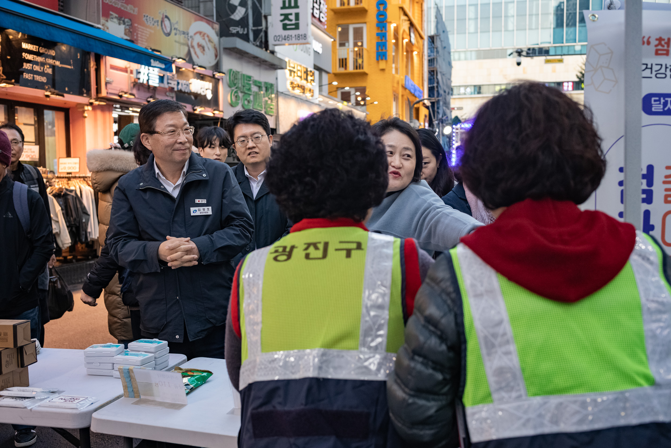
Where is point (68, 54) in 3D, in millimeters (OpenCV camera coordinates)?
(-4108, -2609, 8062)

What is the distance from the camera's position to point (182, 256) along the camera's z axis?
2602 mm

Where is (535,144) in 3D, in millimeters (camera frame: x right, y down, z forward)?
(437, -174, 1146)

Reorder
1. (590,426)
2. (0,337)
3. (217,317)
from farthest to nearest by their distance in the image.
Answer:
(217,317), (0,337), (590,426)

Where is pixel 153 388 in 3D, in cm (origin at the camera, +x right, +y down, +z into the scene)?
(-72, 65, 207)

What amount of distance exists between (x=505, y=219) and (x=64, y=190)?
783cm

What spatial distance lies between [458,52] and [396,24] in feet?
118

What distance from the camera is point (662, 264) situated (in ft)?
3.87

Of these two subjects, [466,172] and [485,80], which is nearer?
[466,172]

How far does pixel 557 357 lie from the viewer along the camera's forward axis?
3.62 ft

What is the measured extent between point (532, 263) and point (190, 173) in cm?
215

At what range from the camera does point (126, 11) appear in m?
9.19

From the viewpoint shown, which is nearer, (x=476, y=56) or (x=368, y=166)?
(x=368, y=166)

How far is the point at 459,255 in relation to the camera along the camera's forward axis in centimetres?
117

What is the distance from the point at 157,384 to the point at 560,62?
6197cm

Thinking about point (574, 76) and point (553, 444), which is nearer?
point (553, 444)

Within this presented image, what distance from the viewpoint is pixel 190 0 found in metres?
12.8

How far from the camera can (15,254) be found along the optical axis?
331cm

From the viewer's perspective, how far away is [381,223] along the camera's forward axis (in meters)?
2.49

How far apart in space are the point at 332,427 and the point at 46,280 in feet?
10.3

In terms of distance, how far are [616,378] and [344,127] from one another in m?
0.87

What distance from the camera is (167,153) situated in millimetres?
2855

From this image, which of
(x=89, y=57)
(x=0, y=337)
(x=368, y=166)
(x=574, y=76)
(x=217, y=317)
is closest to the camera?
(x=368, y=166)
